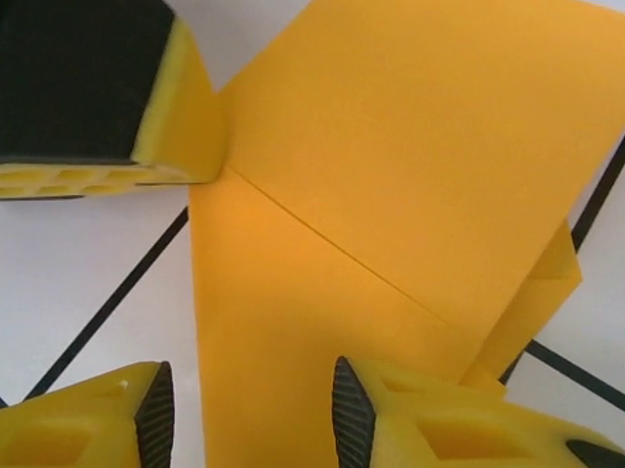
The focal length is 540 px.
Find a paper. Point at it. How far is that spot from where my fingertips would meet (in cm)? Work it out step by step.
Where the fingertips would meet: at (254, 388), depth: about 9.3 cm
Paper: at (423, 126), depth: about 15.0 cm
Forward = object depth - fingertip depth = 15.0 - 9.3 = 5.7 cm
Right of the fingertips: about 4.8 cm
Down from the fingertips: about -5.2 cm
Distance = sqrt(forward^2 + right^2 + down^2) = sqrt(5.7^2 + 4.8^2 + (-5.2)^2) = 9.1 cm
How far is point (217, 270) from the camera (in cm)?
14.4
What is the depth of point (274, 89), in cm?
16.2
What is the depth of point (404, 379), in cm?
7.9
